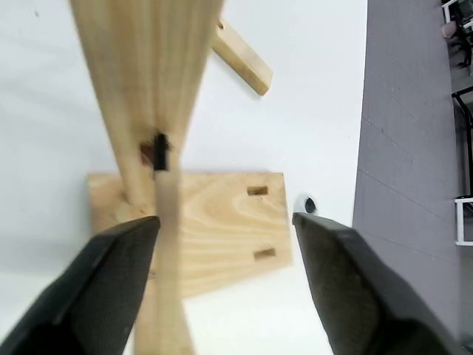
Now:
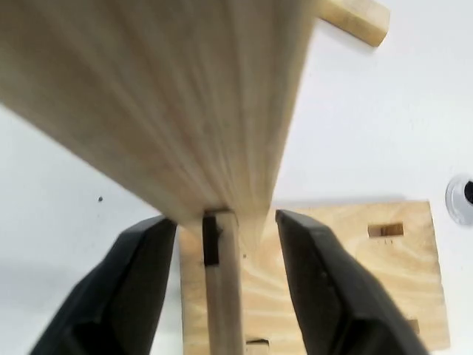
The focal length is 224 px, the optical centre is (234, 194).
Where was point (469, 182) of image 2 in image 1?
[309, 198]
